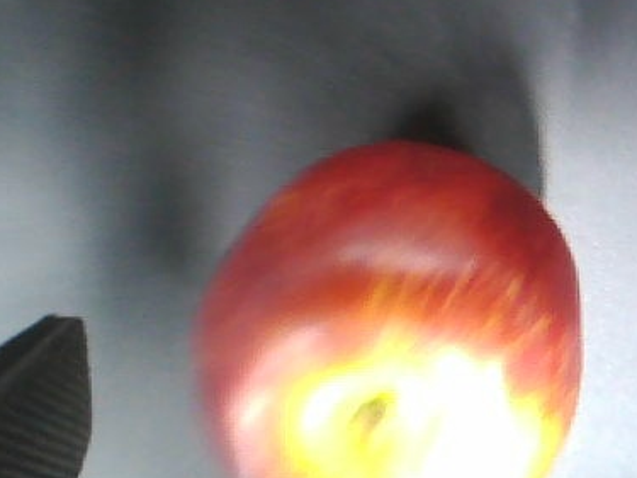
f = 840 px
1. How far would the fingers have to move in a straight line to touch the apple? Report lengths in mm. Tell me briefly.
It's 26 millimetres.
